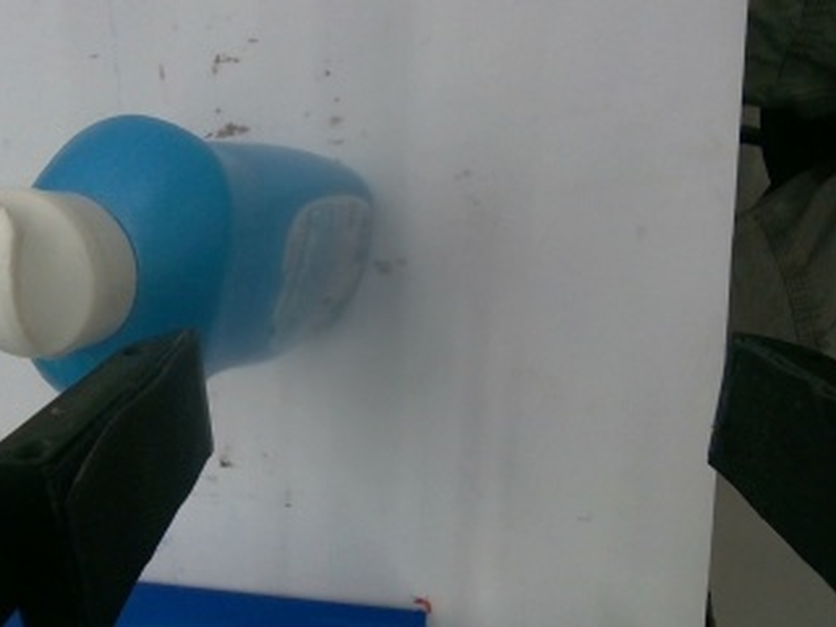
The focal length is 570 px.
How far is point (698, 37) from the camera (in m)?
0.247
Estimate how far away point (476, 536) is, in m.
0.302
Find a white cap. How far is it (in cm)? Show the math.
Location: (32, 246)
Opposite edges: (35, 192), (35, 356)
Apparent size = 356 - 192 = 164 px
True size ≈ 3.0 cm
Distance from the camera = focal length · true size / apparent size = 570 · 3.0 / 164 = 10.4 cm
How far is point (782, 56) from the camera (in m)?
0.377
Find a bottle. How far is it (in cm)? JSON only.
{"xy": [171, 231], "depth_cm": 12.3}
